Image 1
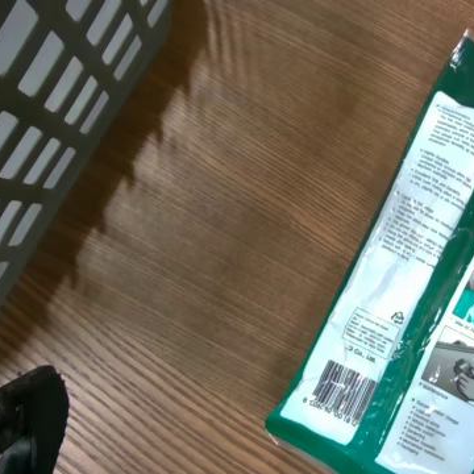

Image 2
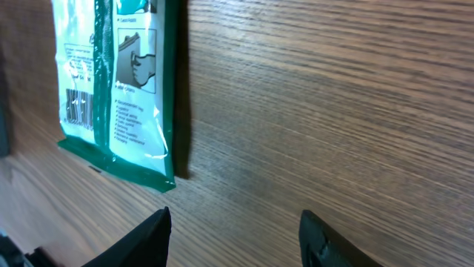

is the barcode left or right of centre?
Left
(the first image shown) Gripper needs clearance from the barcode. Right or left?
Left
